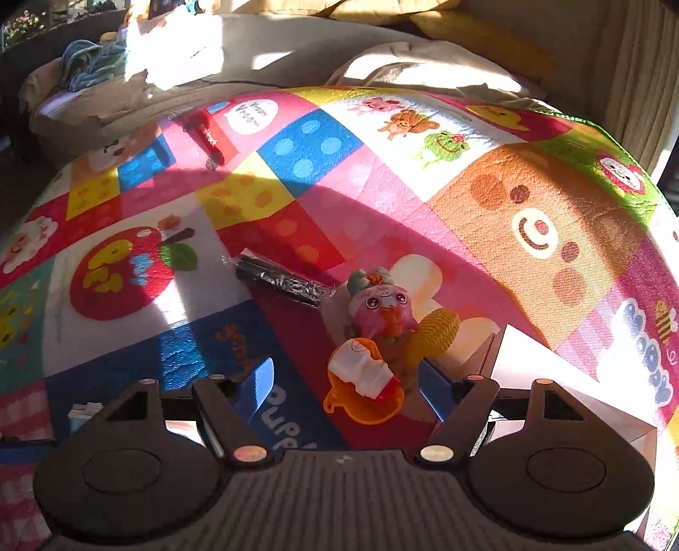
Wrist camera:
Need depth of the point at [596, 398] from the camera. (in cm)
17.7cm

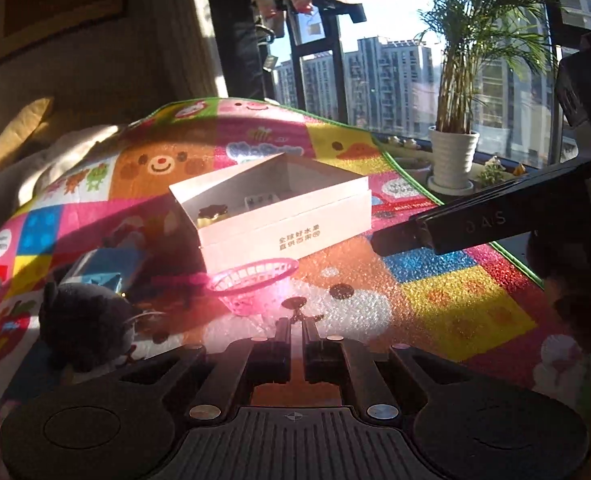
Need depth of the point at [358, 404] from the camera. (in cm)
6.4cm

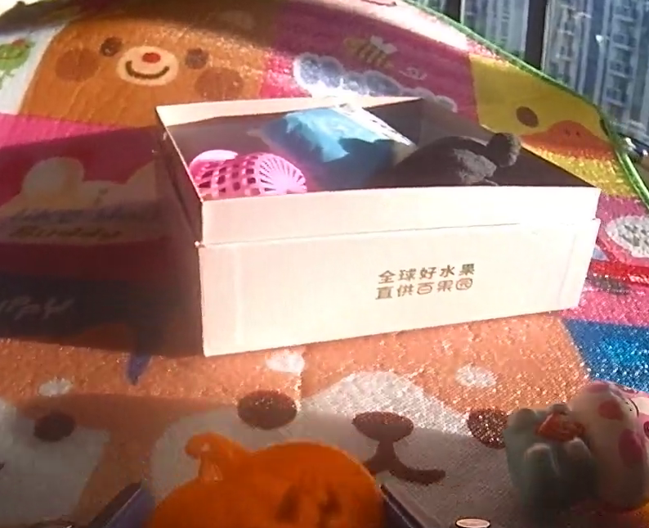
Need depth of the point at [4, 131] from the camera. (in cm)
44.1cm

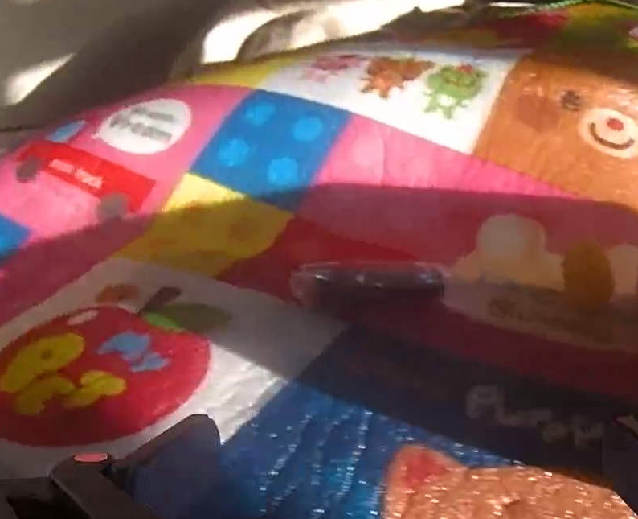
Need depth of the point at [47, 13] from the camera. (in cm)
105.8cm

